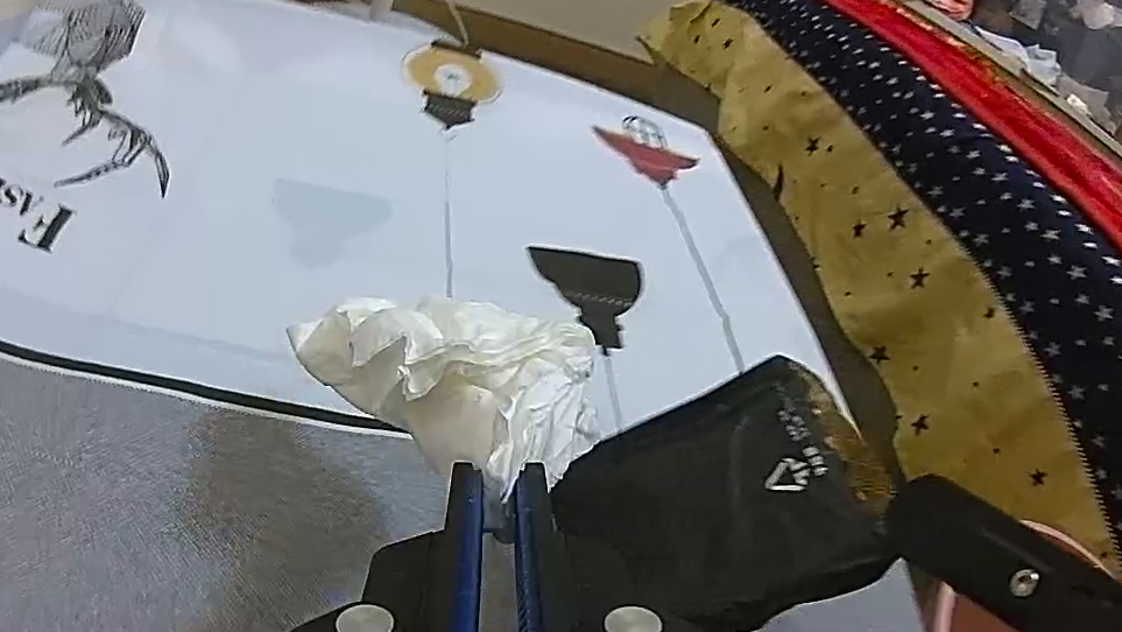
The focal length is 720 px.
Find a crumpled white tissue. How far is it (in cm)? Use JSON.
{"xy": [465, 376], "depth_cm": 13.7}
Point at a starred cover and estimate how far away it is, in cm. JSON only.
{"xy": [1023, 243], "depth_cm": 43.2}
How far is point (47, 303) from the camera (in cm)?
22.1
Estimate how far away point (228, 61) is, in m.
0.386
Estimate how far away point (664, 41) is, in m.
1.102
